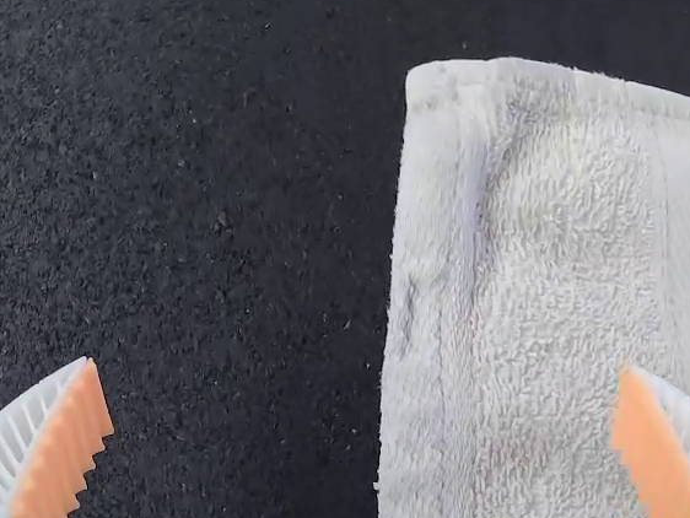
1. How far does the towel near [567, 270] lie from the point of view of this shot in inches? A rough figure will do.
6 inches
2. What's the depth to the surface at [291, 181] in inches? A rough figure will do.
6 inches
